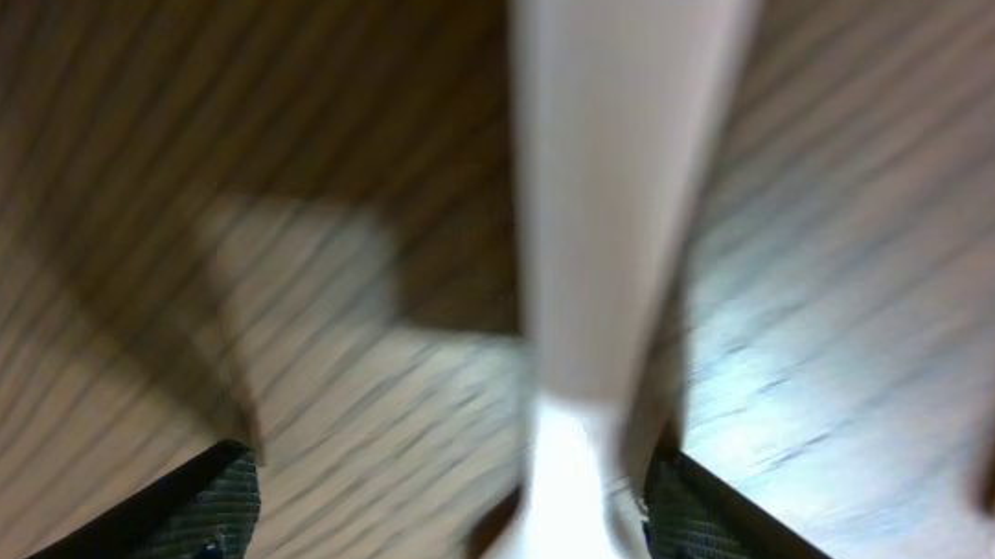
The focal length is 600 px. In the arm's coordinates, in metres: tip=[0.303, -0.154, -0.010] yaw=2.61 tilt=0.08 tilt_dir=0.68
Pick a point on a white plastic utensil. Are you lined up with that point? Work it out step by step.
White plastic utensil: at (633, 13)
Going straight down, the gripper lands at: (446, 474)
Error right in the image ~ 0.019 m
Error up in the image ~ 0.070 m
Image right, in the arm's axes = (cos(yaw), sin(yaw)) = (cos(2.61), sin(2.61)) = (-0.862, 0.507)
Image up, in the arm's axes = (-sin(yaw), cos(yaw)) = (-0.507, -0.862)
Move = error right * image right + error up * image up = 0.019 * (-0.862, 0.507) + 0.070 * (-0.507, -0.862) = (-0.052, -0.051) m
Target = tip + move = (0.303, -0.154) + (-0.052, -0.051) = (0.251, -0.205) m
Length of the move = sqrt((-0.052)**2 + (-0.051)**2) = 0.073 m
Lined up (within 0.02 m)? 0.073 >= 0.02, so no
